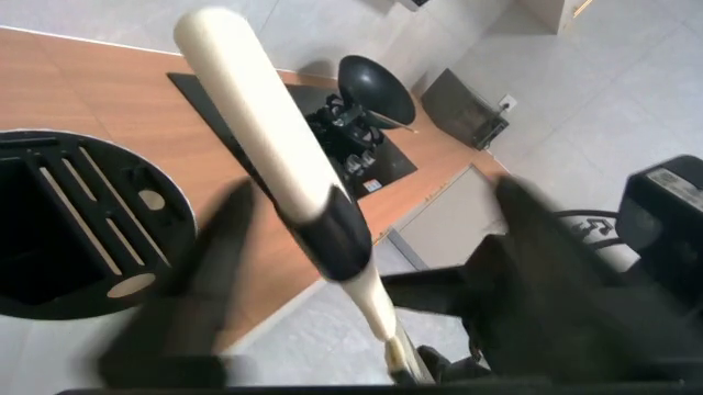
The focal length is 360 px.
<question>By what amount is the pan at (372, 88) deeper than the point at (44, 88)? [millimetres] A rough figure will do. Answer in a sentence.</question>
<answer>The depth offset of the pan at (372, 88) relative to the point at (44, 88) is 502 millimeters.</answer>
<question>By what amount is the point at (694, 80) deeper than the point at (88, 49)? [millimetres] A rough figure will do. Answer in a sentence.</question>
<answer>The depth offset of the point at (694, 80) relative to the point at (88, 49) is 726 millimeters.</answer>
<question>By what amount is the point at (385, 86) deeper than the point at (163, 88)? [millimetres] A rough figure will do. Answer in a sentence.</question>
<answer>The depth offset of the point at (385, 86) relative to the point at (163, 88) is 342 millimeters.</answer>
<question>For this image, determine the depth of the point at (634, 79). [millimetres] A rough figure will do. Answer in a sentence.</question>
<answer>The z-distance from the camera to the point at (634, 79) is 1397 millimeters.</answer>
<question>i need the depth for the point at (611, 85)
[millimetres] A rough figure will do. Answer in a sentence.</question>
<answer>The point at (611, 85) appears at a camera distance of 1437 millimeters.</answer>
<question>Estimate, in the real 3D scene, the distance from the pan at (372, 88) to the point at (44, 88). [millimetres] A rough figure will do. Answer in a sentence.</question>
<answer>The point at (44, 88) lies at a distance from the pan at (372, 88) of about 707 millimeters.</answer>
